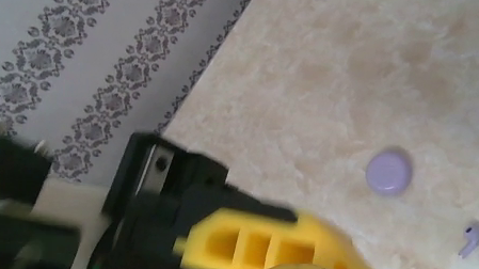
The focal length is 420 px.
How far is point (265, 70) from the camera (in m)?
0.656
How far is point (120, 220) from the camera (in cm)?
15.3
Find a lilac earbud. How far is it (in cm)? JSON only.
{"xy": [472, 232], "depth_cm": 39.4}
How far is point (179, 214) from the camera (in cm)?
13.7
